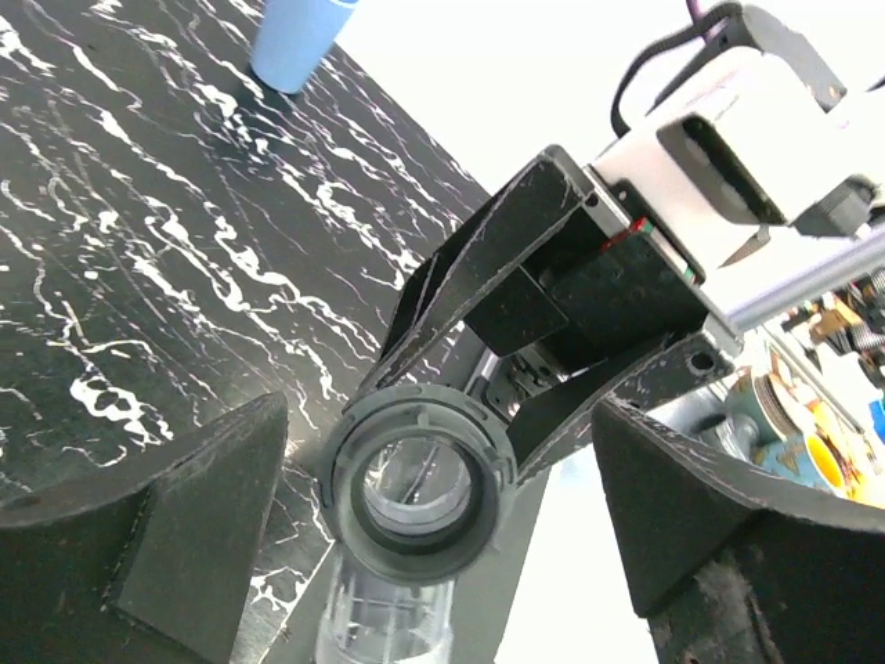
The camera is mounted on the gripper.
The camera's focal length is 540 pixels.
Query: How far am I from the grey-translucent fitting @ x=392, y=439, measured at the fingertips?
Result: ~3.4 cm
